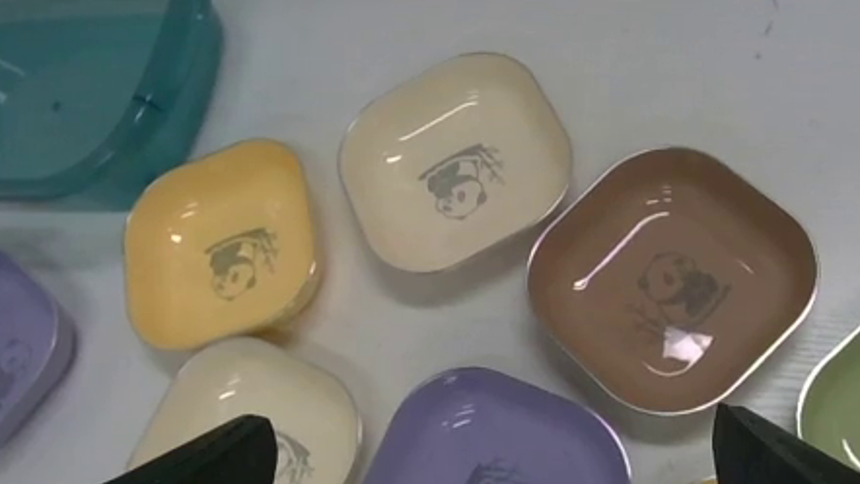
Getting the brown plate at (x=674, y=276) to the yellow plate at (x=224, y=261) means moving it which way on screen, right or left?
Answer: left
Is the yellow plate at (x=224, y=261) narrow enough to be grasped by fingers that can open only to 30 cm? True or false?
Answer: True
